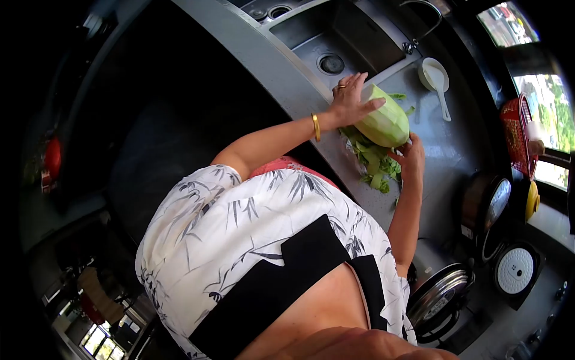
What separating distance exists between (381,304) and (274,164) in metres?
0.38

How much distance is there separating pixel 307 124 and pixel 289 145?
0.05 meters

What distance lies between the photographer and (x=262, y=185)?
8.68 inches

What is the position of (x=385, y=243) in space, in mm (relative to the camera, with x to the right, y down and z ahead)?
(141, 83, 274)

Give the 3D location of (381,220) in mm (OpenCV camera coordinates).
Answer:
(249, 84, 523)

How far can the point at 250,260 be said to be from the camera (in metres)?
0.15

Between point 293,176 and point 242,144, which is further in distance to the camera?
point 242,144

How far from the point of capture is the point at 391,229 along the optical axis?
0.38 meters

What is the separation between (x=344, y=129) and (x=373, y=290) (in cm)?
39.1

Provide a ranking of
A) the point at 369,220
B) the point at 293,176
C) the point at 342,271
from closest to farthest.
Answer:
the point at 342,271 → the point at 293,176 → the point at 369,220

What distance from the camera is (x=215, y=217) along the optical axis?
0.16m

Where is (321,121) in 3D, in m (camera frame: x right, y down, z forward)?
(0.038, -0.128, 0.319)

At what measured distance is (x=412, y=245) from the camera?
1.143 feet

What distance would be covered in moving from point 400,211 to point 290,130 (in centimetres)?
28.8

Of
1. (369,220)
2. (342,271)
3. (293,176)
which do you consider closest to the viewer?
(342,271)

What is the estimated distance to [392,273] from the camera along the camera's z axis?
23.2 centimetres

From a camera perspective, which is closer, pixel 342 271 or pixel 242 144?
pixel 342 271

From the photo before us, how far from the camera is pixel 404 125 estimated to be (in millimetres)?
354

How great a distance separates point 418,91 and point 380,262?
526 mm

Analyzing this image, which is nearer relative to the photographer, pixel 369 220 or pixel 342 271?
pixel 342 271

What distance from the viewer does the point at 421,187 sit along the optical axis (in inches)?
13.20

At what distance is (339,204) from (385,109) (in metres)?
0.26

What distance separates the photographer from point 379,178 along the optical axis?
47.5 cm
